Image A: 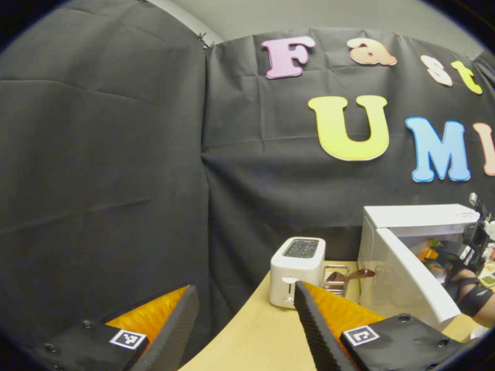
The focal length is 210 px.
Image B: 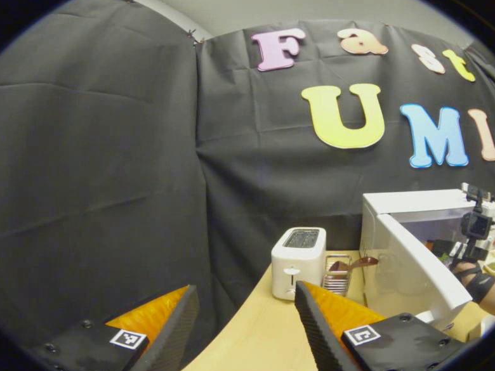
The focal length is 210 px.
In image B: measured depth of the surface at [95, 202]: 450 mm
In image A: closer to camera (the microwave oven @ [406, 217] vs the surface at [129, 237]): the microwave oven @ [406, 217]
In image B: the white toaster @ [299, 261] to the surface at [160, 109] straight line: 782 mm
